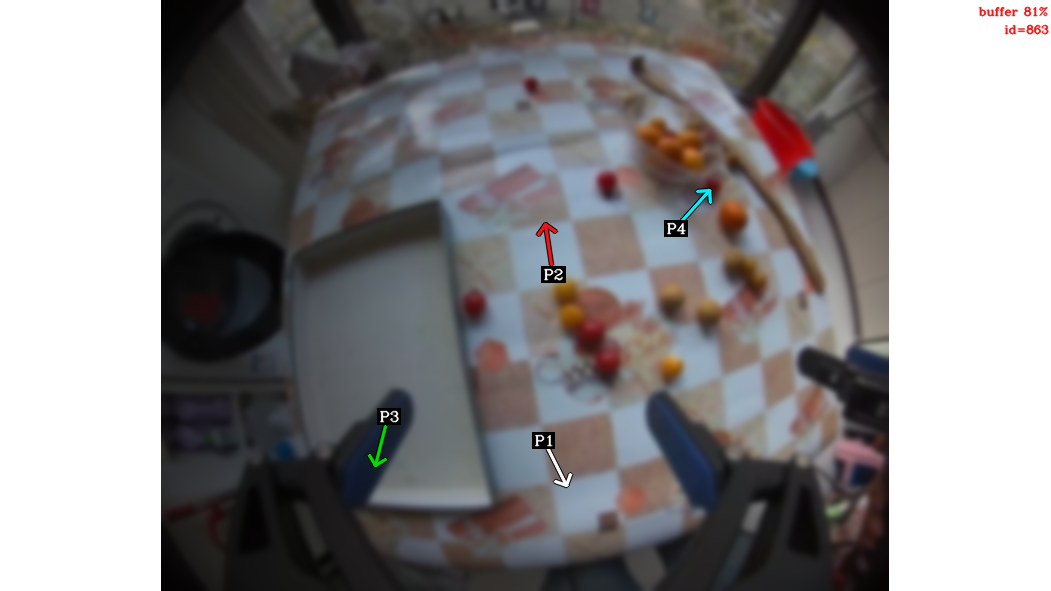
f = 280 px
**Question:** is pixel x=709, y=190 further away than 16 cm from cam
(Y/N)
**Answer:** Y

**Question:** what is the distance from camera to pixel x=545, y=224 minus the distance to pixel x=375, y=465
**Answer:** 20.3 cm

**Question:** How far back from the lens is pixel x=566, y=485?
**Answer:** 23.3 cm

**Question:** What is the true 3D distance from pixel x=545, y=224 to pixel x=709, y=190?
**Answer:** 21.3 cm

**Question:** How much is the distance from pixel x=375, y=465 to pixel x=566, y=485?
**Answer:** 21.8 cm

